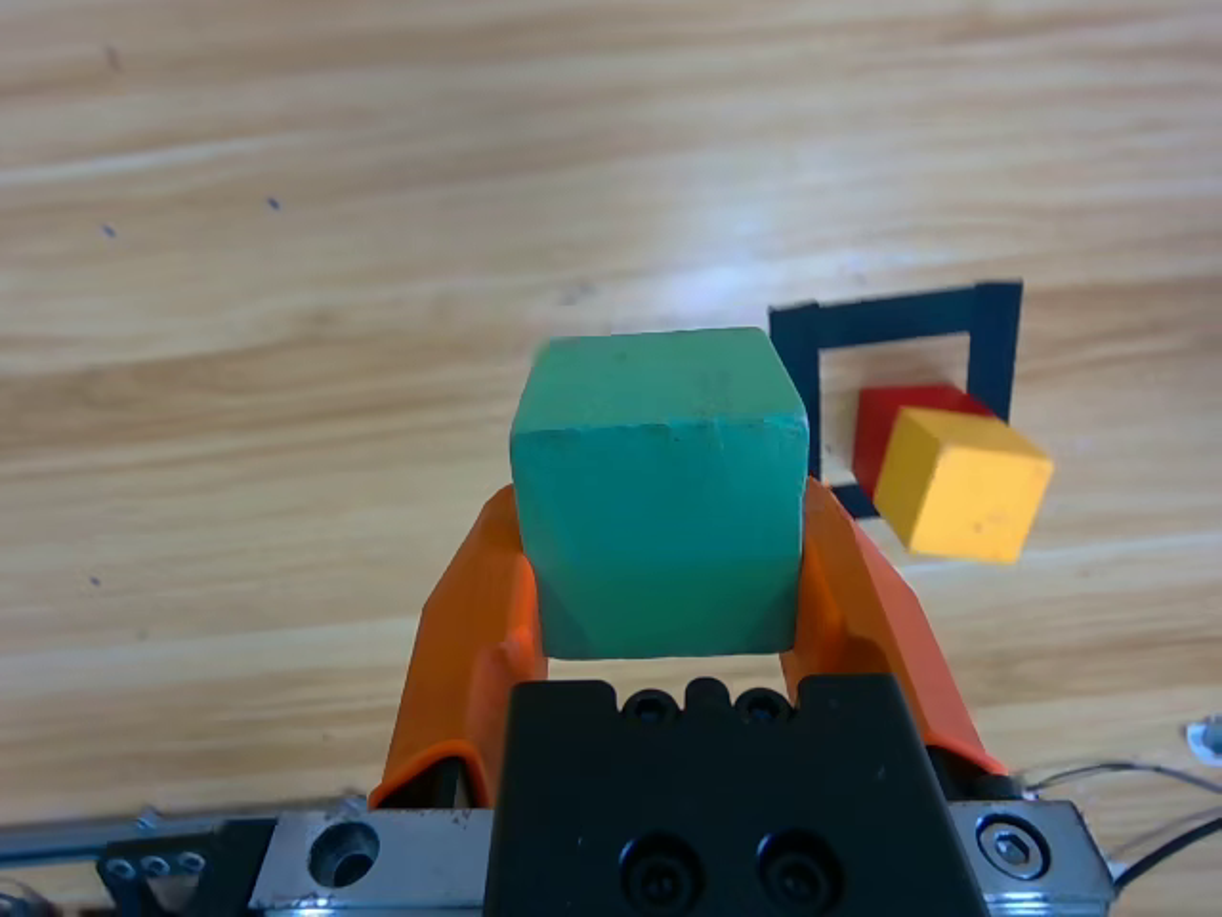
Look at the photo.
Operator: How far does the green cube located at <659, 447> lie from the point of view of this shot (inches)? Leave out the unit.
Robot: 4.0
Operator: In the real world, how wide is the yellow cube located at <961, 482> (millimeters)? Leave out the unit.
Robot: 55
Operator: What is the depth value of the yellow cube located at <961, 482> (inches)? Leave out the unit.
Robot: 9.8
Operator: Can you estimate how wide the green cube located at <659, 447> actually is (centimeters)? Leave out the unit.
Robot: 3.9
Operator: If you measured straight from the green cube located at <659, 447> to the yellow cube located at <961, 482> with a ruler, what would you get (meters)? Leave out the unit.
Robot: 0.185
